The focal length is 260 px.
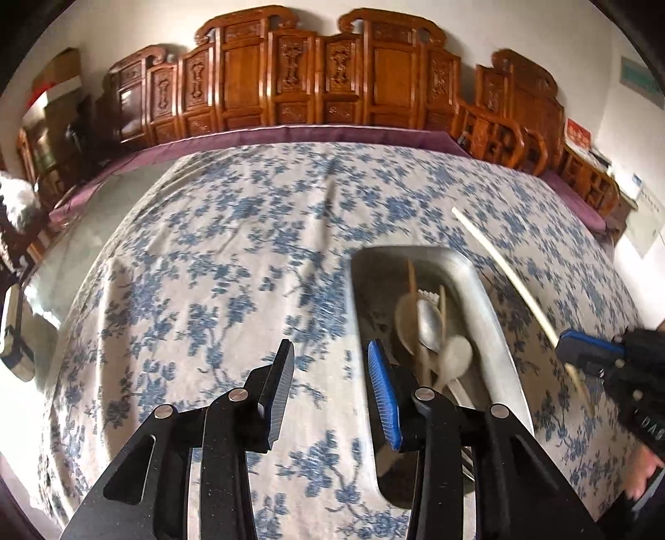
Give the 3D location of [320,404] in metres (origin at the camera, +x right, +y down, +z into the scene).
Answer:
(-0.009, 0.097, 0.186)

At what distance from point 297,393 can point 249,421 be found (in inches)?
5.05

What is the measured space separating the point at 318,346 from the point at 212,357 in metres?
0.098

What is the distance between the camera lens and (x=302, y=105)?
0.959 meters

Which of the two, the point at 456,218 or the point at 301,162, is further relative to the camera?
the point at 301,162

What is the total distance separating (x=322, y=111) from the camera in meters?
0.977

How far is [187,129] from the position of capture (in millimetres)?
972

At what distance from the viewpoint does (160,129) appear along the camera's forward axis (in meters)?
0.945

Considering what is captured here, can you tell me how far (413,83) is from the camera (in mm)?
874

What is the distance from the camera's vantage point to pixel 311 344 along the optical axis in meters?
0.220

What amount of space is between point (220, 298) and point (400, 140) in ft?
3.096

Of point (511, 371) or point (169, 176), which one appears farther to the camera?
point (169, 176)

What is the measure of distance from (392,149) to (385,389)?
1.880 feet

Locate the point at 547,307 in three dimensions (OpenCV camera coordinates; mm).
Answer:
(286, 32, 249)

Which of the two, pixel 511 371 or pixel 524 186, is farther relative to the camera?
pixel 524 186

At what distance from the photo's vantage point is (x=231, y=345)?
21.6cm

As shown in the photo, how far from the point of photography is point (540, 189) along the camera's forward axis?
50.2 cm

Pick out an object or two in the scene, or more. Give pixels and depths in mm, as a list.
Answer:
- metal tray [486,316]: 189 mm
- tabletop [208,266]: 277 mm
- metal spoon [430,324]: 201 mm
- brown chopstick [412,274]: 225 mm
- pale chopstick [499,257]: 299 mm
